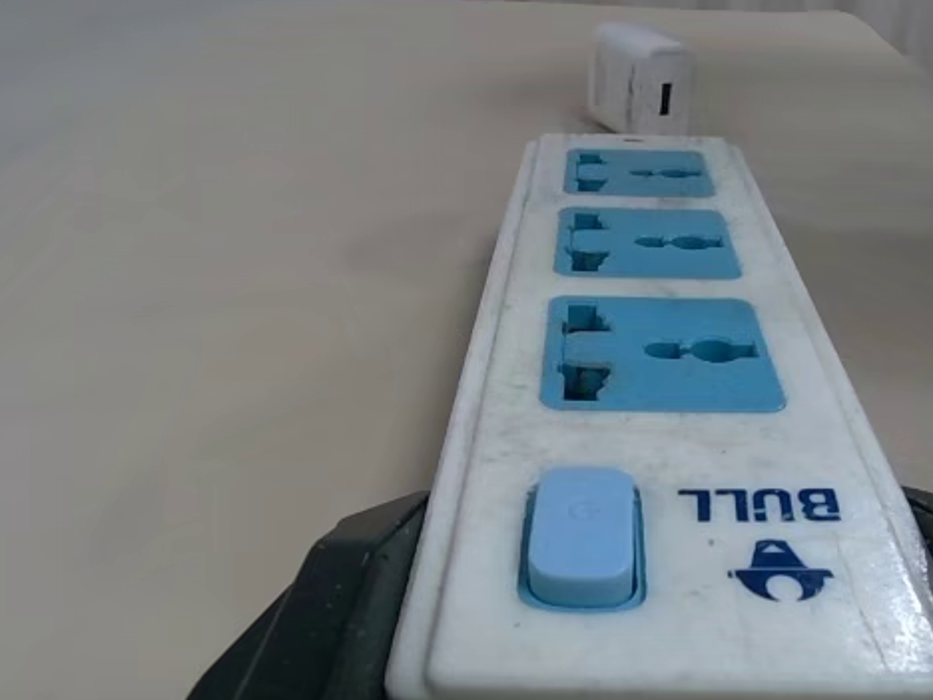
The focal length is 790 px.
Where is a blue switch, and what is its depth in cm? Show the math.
Pixel: (587, 525)
Edge pixels: (527, 538), (638, 538)
Size in the image = 638 − 527 = 111 px
Real size ≈ 1.2 cm
Distance = focal length × real size / size in the image = 790 × 1.2 / 111 = 8.5 cm
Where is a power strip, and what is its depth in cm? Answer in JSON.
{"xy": [678, 627], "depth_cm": 7.7}
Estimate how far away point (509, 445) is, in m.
0.10
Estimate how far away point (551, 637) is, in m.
0.07
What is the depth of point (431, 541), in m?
0.09
